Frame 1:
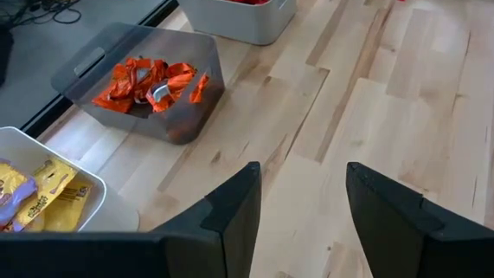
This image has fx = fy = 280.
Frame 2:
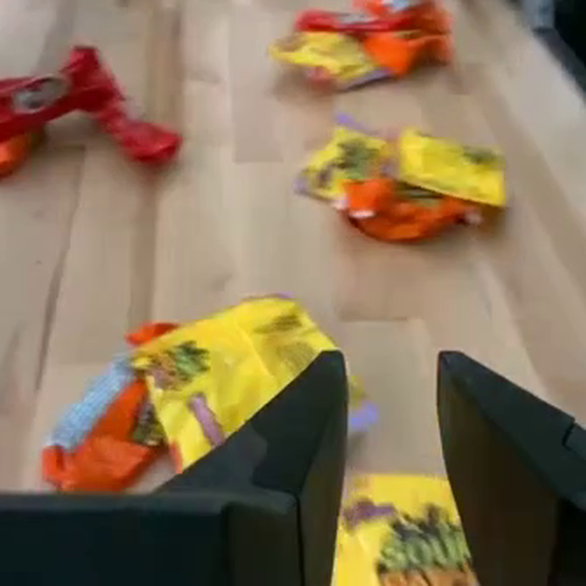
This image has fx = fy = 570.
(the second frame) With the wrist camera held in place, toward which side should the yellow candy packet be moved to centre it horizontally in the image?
left
